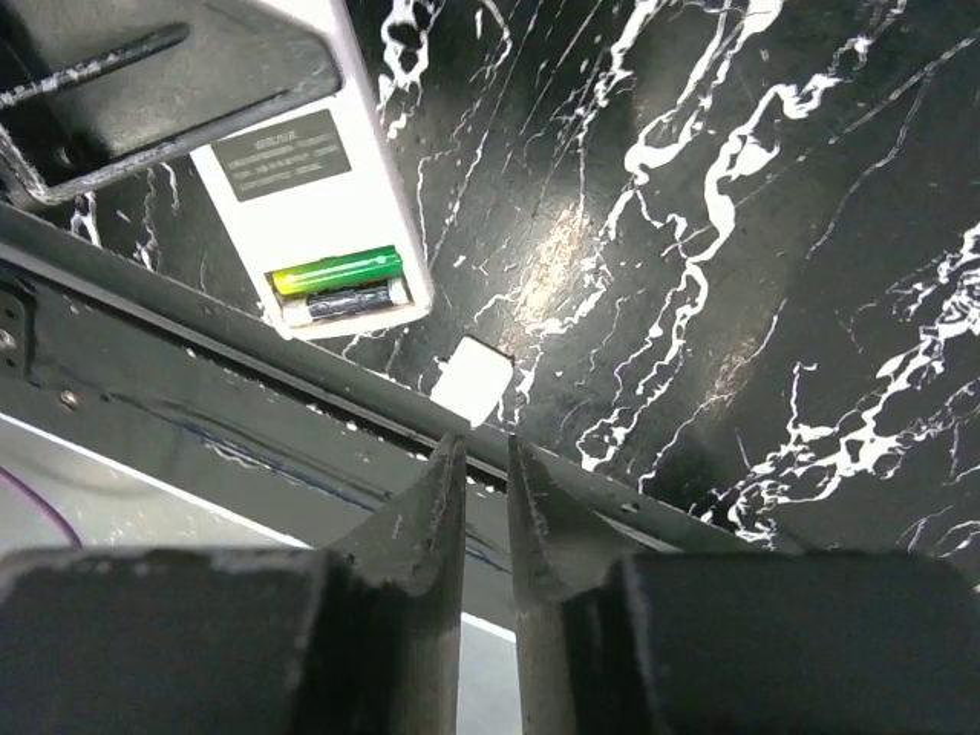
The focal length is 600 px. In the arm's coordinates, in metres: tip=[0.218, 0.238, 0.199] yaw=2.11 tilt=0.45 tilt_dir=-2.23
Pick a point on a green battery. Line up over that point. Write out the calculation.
Green battery: at (378, 264)
Spot straight below the gripper: (555, 253)
Offset right in the picture ~ -0.042 m
Offset up in the picture ~ 0.033 m
Picture right, in the arm's axes = (cos(yaw), sin(yaw)) = (cos(2.11), sin(2.11)) = (-0.513, 0.858)
Picture up, in the arm's axes = (-sin(yaw), cos(yaw)) = (-0.858, -0.513)
Move = offset right * picture right + offset up * picture up = -0.042 * (-0.513, 0.858) + 0.033 * (-0.858, -0.513) = (-0.007, -0.053) m
Target = tip + move = (0.218, 0.238) + (-0.007, -0.053) = (0.211, 0.185) m
Length of the move = sqrt((-0.007)**2 + (-0.053)**2) = 0.053 m
Lined up already (within 0.02 m)? 0.053 >= 0.02, so no
